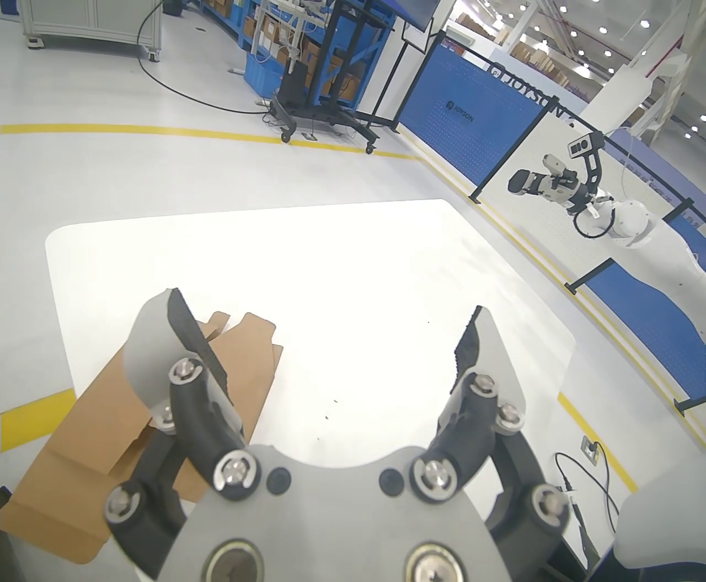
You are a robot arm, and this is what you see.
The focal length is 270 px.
Question: Next: the spot at pixel <83, 421> or the spot at pixel <606, 60>, which is closer to the camera?
Answer: The spot at pixel <83, 421>

Question: Is the camera more than 4 feet away from the spot at pixel <398, 226>?
Answer: Nope

Question: Has the spot at pixel <625, 237> got more than 0.74 feet of space between it and the camera?
Answer: Yep

Question: Can you tell how far the spot at pixel <138, 160> is from the camera?
Answer: 4.3 feet

Question: Say the depth of the spot at pixel <454, 154>.
Answer: 10.1 feet

